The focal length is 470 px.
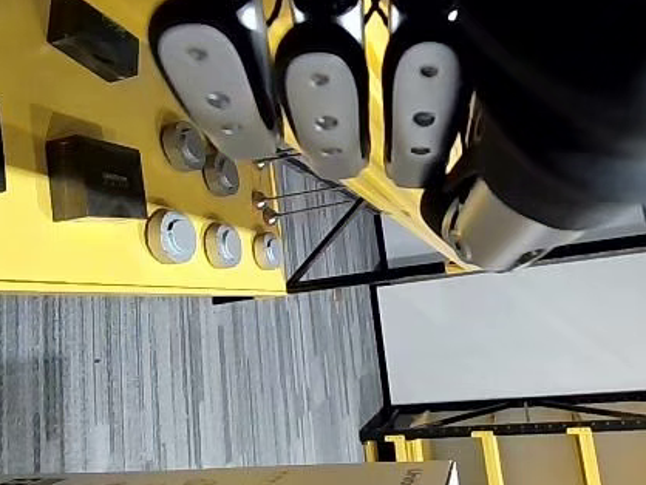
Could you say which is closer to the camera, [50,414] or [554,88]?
[554,88]

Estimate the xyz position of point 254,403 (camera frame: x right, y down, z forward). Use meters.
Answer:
(-0.188, 0.456, 1.367)

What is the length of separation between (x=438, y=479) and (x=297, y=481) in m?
0.15

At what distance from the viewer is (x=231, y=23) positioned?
8.1 cm

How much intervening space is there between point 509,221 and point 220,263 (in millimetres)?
853

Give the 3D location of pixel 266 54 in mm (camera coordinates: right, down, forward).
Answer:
(-10, -36, 93)

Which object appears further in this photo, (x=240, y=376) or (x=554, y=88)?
(x=240, y=376)

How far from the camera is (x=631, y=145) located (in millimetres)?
58

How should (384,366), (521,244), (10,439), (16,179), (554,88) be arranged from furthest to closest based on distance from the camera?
(384,366) > (10,439) > (16,179) > (521,244) > (554,88)

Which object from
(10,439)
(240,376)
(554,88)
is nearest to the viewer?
(554,88)

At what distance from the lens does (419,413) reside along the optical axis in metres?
2.29

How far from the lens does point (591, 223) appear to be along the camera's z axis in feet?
0.25

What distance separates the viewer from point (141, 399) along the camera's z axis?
1.00 m

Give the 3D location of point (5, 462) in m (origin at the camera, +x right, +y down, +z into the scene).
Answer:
(-0.456, 0.321, 0.760)

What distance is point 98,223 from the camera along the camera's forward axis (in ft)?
2.24

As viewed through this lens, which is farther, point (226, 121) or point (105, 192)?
point (105, 192)

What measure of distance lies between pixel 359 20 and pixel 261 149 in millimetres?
38

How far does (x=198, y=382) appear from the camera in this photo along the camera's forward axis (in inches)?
45.88

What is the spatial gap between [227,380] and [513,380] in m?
1.47

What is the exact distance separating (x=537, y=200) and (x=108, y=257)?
27.63 inches

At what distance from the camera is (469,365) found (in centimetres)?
223.2

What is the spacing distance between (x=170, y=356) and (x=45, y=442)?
0.31 m

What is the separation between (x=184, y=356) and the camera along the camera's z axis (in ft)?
3.73
